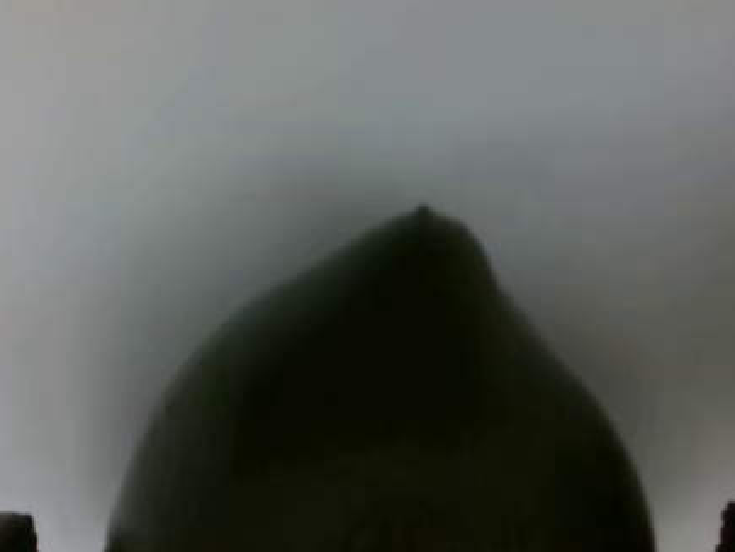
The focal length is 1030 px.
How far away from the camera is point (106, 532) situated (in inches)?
5.59

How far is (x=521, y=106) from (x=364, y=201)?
0.92 inches

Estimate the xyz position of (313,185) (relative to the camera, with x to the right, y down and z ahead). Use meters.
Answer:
(-0.007, -0.012, 0.133)

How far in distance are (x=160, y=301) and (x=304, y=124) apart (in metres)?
0.03

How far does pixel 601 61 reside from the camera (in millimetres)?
131

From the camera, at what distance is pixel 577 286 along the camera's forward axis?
0.448 feet

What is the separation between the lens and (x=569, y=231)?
135 mm

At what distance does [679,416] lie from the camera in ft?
0.46

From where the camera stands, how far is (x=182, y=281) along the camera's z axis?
0.14m

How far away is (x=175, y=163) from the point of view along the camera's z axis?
0.435 feet

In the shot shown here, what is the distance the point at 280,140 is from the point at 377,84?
0.01 meters

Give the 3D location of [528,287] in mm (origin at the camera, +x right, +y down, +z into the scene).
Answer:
(21, 2, 136)

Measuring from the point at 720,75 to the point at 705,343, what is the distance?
35 mm

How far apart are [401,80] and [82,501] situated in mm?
71

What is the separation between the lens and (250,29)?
13.0cm

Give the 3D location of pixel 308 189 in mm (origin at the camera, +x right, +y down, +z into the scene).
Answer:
(-8, -11, 133)

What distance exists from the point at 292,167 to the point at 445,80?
2.2 cm

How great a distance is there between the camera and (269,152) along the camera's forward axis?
0.13 m
